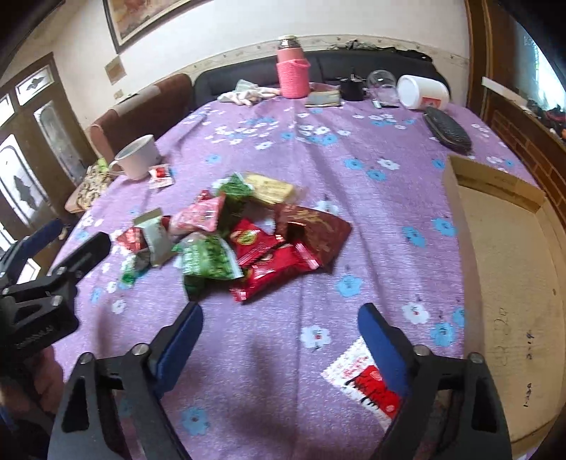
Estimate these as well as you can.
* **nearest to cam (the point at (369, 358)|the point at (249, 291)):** the point at (369, 358)
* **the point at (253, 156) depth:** 303 millimeters
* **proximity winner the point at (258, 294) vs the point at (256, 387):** the point at (256, 387)
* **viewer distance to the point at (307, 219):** 176 millimeters
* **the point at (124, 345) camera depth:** 151 millimeters
